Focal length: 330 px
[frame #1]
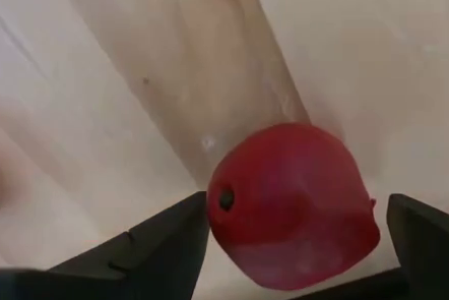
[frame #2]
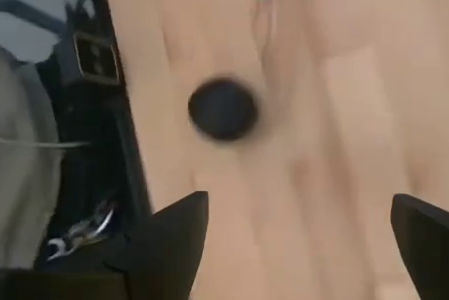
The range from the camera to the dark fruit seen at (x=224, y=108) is 25.3 cm.
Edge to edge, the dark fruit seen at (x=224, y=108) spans 5.1 cm.
